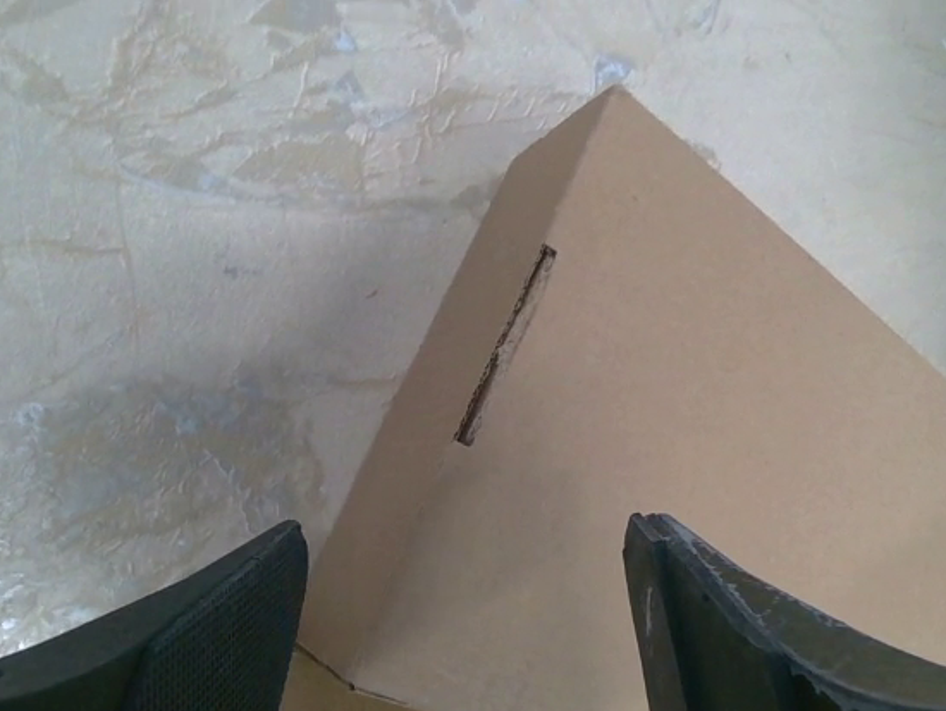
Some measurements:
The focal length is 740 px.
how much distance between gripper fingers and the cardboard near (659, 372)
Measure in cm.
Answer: around 8.9 cm
